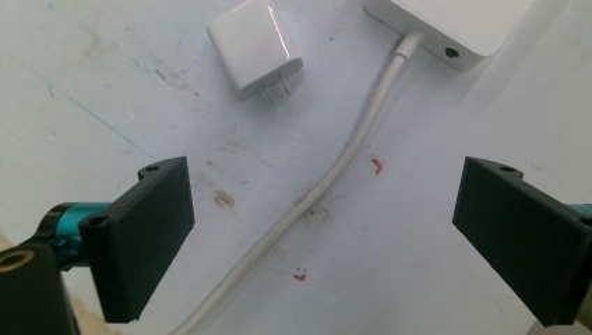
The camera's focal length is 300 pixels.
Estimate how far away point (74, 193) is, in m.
0.242
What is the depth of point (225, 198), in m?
0.225
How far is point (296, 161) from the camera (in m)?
0.217
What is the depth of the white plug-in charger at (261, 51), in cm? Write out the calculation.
Physical size ≈ 4.4 cm
Edges: (228, 69), (289, 36)
Size in the image = sqrt((289 - 228)^2 + (69 - 36)^2) = 69 px
Distance = focal length * physical size / size in the image = 300 * 4.4 / 69 = 19.1 cm
